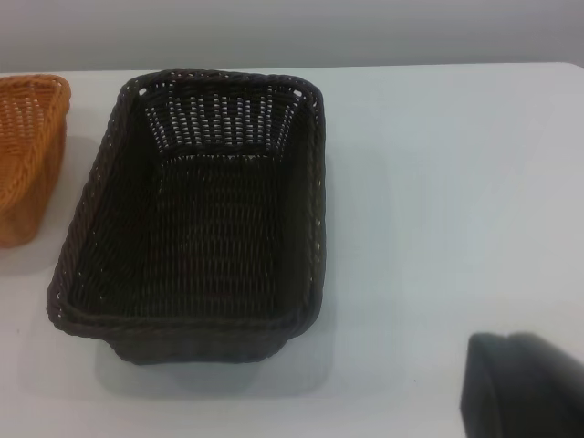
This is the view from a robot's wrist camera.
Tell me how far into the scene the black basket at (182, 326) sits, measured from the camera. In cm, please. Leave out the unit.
38.0

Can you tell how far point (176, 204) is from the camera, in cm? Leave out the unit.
57.9

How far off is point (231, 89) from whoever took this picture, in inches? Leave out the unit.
22.6

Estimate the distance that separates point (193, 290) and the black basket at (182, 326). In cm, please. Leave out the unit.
13.0

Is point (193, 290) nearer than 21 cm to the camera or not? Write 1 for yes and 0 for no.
0

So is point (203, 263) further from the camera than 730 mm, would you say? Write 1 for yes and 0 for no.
0

